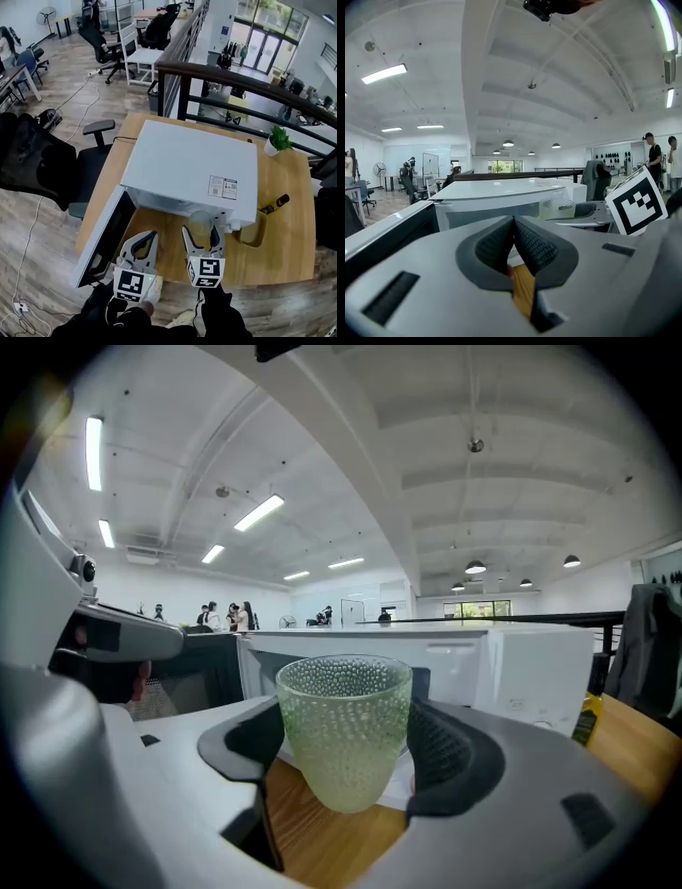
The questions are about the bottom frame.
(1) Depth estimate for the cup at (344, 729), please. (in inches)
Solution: I'd say 2.9 in.
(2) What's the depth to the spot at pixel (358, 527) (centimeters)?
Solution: About 457.5 cm.
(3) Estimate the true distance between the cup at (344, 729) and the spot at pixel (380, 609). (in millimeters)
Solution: Close to 6300 mm.
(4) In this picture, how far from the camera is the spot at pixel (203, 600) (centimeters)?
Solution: Close to 459.0 cm.
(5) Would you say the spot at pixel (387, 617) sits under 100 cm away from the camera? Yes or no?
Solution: no
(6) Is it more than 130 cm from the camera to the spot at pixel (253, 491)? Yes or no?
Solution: yes
